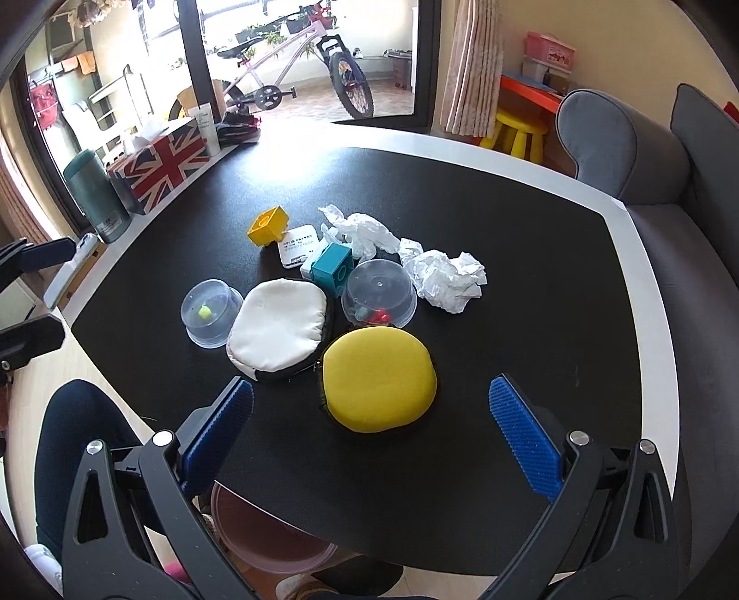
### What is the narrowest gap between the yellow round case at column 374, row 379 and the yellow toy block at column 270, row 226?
129 mm

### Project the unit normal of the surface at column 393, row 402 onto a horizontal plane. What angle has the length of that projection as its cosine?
86°

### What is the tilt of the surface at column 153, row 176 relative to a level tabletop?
89°

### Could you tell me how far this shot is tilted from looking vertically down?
35°

